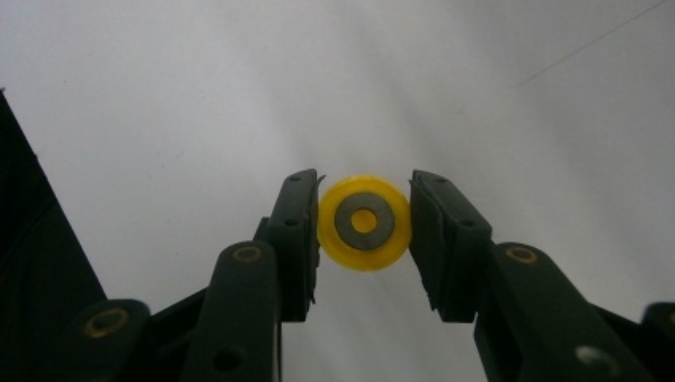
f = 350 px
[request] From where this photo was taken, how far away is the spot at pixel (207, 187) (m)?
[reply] 0.159 m
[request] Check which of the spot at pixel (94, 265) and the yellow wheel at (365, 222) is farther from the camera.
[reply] the spot at pixel (94, 265)
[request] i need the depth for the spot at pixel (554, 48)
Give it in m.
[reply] 0.159 m
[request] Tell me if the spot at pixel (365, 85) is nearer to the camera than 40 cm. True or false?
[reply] true
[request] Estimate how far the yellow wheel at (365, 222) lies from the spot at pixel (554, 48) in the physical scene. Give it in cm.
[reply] 13.9 cm
